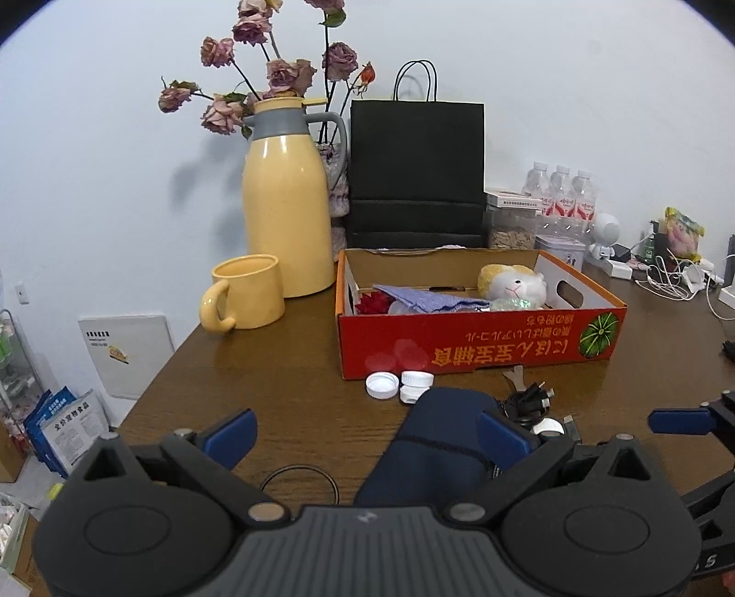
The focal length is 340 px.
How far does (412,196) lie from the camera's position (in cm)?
59.9

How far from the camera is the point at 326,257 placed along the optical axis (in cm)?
52.4

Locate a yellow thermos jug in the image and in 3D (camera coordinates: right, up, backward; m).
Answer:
[287, 201], at (-0.114, 0.184, -0.451)

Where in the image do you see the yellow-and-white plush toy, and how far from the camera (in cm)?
(512, 282), 39.1 cm

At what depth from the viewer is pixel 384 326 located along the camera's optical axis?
0.979ft

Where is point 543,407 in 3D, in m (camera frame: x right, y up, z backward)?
(0.146, -0.063, -0.253)

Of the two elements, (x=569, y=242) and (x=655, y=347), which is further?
(x=569, y=242)

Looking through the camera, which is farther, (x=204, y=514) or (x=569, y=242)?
(x=569, y=242)

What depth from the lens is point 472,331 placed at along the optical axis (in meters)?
0.306

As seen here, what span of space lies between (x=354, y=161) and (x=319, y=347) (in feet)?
1.249

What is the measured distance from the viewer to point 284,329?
0.428 metres

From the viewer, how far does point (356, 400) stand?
12.00 inches

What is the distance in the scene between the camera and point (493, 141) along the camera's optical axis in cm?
62.8

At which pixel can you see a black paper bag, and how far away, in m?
[415, 174], 0.580 m

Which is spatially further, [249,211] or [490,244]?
[490,244]

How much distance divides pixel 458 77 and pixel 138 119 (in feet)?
2.535

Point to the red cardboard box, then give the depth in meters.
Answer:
(478,341), 0.312 meters

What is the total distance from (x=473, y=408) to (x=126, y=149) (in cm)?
96.1

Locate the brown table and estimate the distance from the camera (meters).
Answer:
[285,367], 0.353 meters

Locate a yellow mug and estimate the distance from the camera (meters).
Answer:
[245, 298], 0.409 meters

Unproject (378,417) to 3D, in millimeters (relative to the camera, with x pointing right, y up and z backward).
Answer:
(9, -73, -285)

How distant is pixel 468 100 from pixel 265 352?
0.648 m

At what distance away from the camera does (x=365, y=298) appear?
0.430 meters
